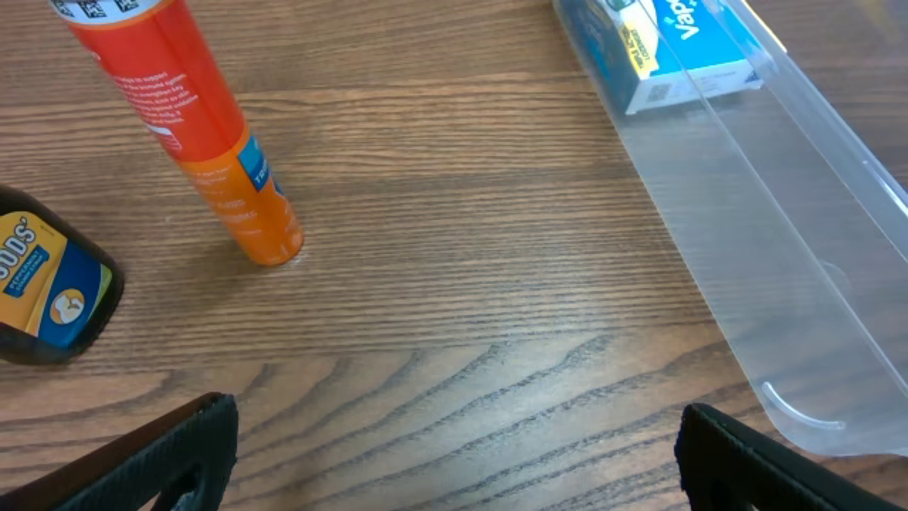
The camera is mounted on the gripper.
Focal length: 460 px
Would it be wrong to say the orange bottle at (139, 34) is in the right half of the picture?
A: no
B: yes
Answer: B
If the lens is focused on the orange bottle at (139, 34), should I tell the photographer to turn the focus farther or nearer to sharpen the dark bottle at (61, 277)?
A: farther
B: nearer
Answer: A
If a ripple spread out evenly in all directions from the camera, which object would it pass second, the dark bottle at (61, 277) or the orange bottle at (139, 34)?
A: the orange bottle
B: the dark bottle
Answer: B
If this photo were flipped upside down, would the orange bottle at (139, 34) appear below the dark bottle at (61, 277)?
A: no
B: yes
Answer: B
